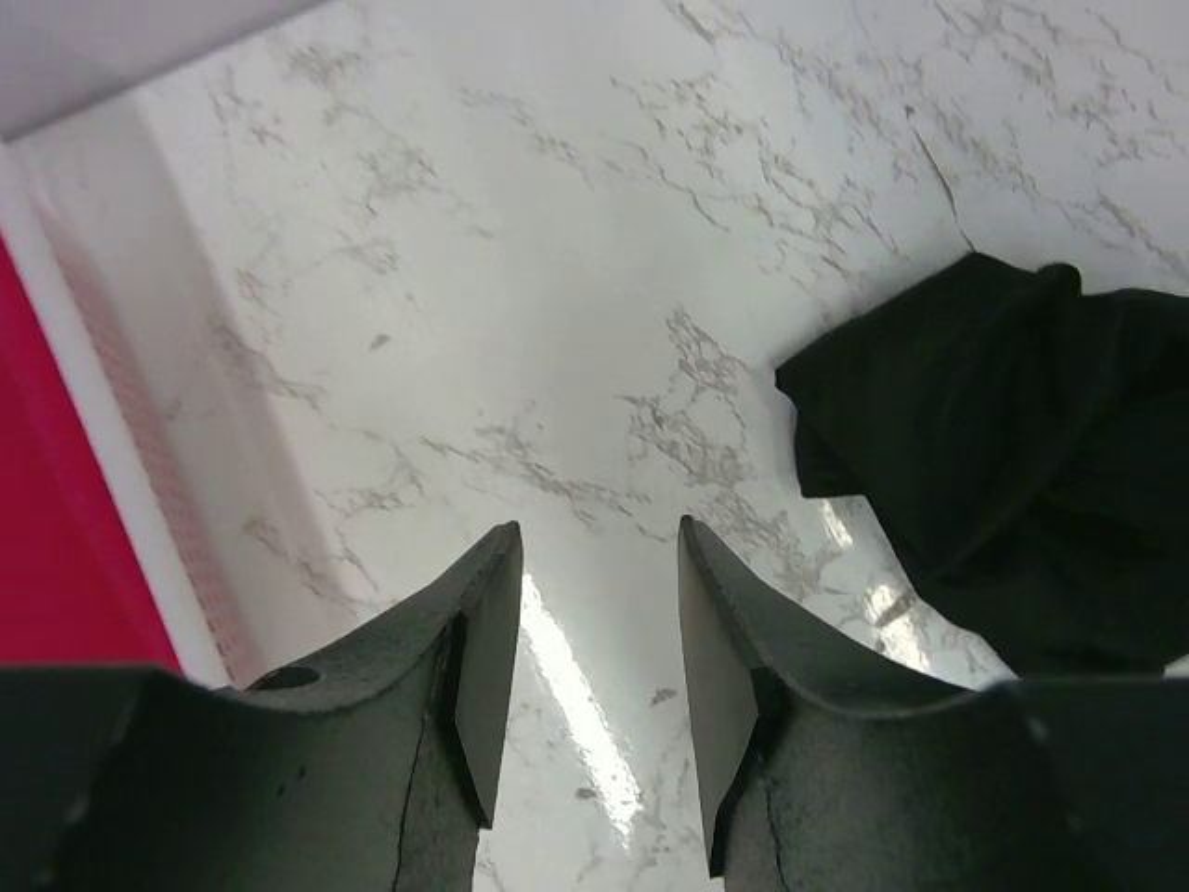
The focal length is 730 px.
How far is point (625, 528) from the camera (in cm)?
36.7
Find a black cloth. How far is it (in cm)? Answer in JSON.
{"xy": [1006, 409], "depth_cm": 32.9}
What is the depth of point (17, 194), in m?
0.266
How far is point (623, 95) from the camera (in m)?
0.371
